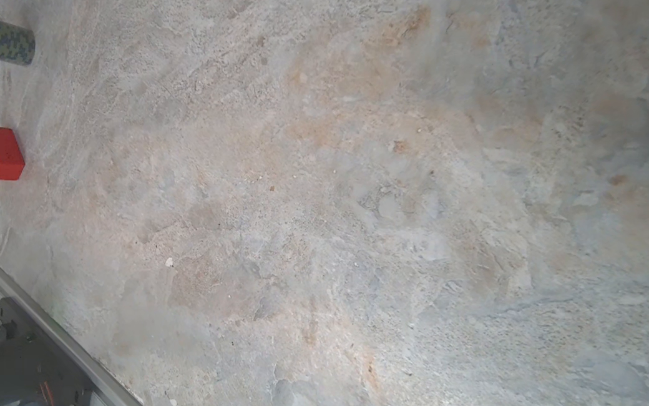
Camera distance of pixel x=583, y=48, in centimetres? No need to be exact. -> 21 centimeters
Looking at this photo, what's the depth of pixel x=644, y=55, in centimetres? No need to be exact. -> 20 centimeters
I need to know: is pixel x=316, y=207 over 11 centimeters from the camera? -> yes
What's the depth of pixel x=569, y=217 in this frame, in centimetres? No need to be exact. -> 21 centimeters
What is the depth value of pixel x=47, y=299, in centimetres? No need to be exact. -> 43 centimeters
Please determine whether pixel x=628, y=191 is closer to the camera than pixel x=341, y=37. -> yes
